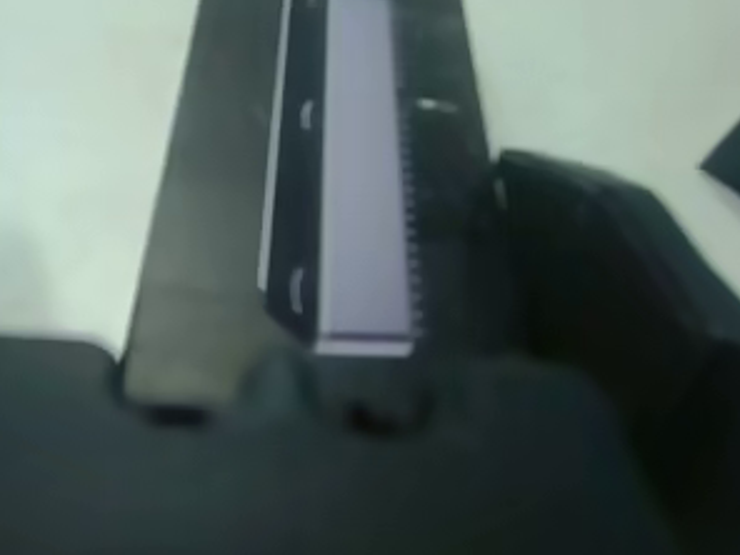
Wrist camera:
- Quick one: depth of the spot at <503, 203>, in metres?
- 0.118 m.
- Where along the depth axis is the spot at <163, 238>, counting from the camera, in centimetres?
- 10.2 cm.
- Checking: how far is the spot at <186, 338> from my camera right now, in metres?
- 0.093 m.
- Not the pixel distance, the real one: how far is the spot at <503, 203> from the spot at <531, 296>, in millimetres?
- 18 mm.
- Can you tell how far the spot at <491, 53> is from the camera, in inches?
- 7.6 in.
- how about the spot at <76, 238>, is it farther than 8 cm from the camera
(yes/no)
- Yes.
